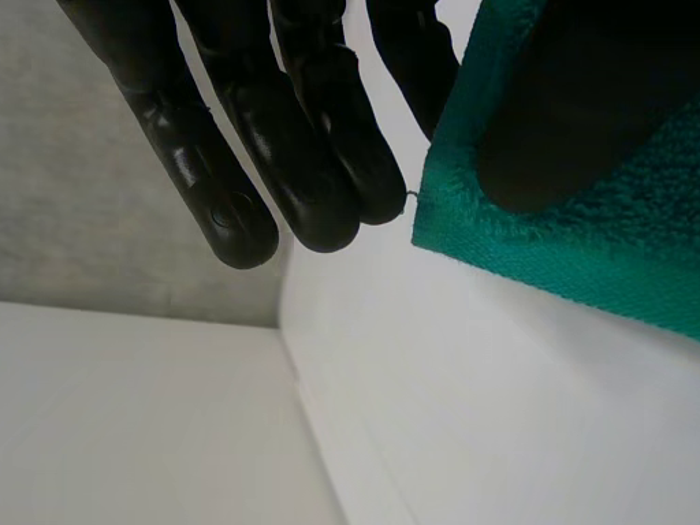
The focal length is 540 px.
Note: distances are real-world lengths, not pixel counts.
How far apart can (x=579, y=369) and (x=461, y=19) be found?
0.251m

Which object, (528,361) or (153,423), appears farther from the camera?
(153,423)

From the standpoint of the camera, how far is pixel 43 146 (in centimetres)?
57.6

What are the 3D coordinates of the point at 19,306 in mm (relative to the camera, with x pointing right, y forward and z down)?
(-358, 602, 48)

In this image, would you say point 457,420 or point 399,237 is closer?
point 457,420

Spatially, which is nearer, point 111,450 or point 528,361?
point 528,361

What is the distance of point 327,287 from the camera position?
1.711 feet

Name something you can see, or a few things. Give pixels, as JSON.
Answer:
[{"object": "towel", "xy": [682, 239]}]

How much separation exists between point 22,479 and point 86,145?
1.141ft

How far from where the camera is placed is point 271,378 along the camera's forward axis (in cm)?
57.5

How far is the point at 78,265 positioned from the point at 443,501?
0.512m

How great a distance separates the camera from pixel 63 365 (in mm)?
517

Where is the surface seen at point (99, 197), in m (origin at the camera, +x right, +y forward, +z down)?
(-0.276, 0.608, -0.072)

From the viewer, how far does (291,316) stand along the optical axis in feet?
2.099

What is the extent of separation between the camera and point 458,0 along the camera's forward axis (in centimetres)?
35.6

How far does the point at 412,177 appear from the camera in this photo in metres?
0.379

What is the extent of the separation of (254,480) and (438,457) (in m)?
0.186

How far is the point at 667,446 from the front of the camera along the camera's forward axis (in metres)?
0.165
